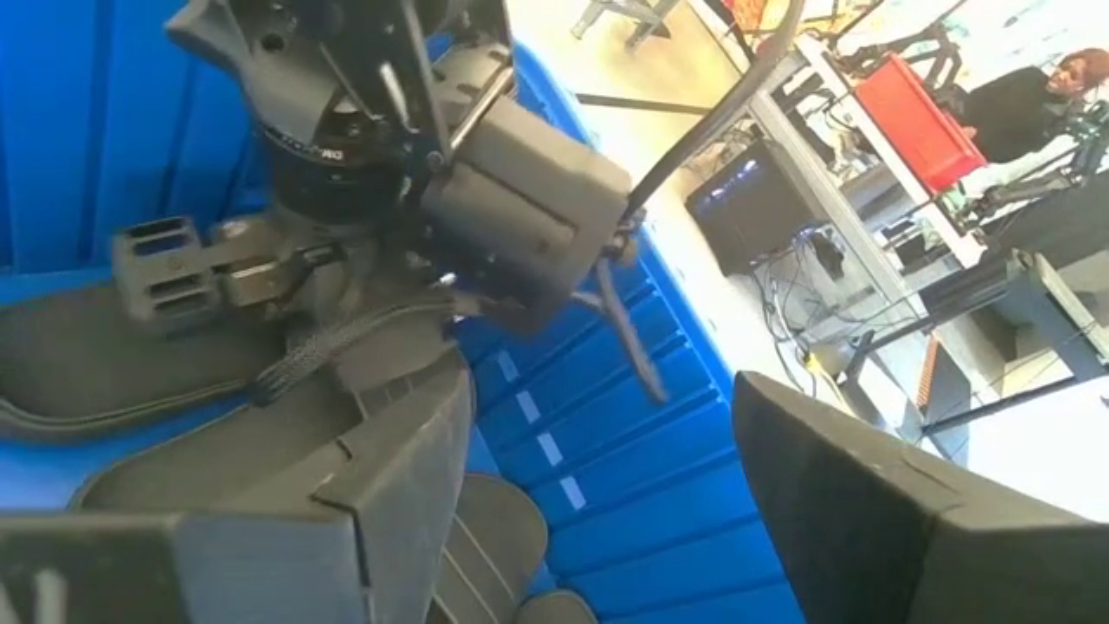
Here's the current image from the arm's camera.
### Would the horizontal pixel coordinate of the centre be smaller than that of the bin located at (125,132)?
no

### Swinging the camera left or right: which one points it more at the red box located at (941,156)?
right

